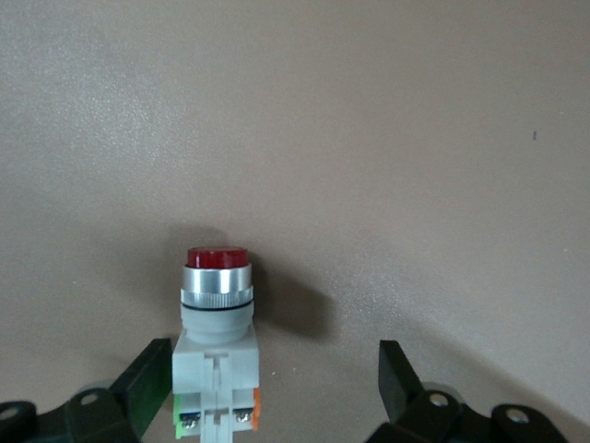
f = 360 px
**Which side of the fingers is the red button @ (217, 347) on, and how far over?**
0.7 inches left

**vertical distance from gripper axis to the red button @ (217, 347) (end-effector frame)?**
0.8 inches up

